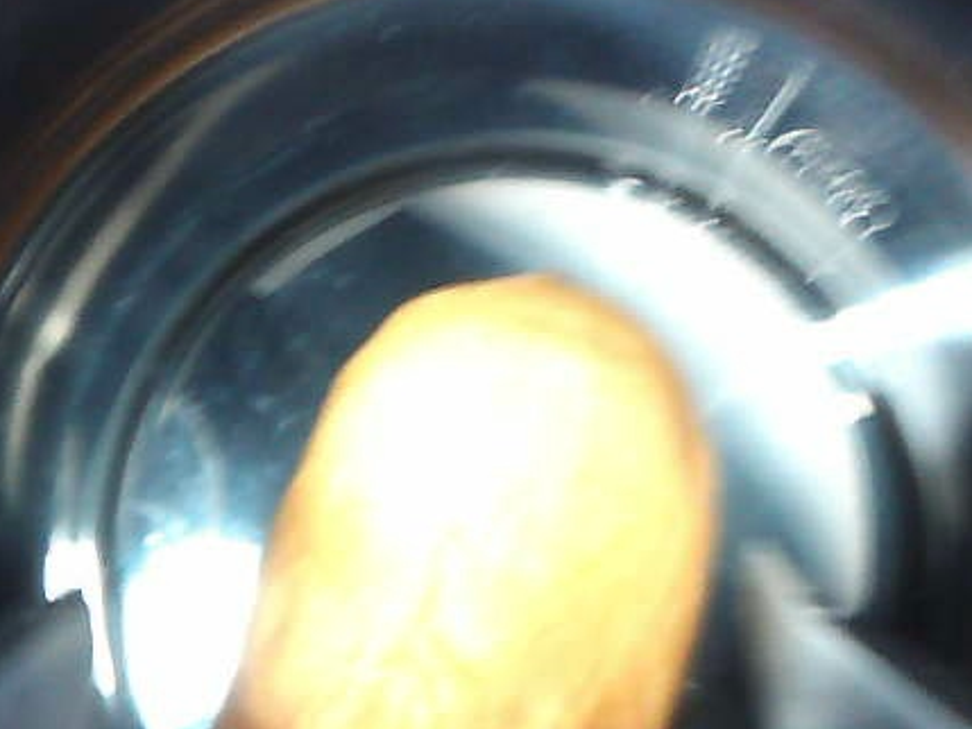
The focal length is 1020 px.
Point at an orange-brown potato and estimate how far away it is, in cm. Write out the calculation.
Location: (481, 598)
Edge pixels: (264, 576), (676, 695)
Size in pixels = sqrt((676 - 264)^2 + (695 - 576)^2) = 429 px
Real size ≈ 4.4 cm
Distance from the camera = focal length * real size / size in pixels = 1020 * 4.4 / 429 = 10.5 cm
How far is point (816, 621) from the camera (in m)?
0.096
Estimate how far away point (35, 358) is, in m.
0.156
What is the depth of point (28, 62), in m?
0.131
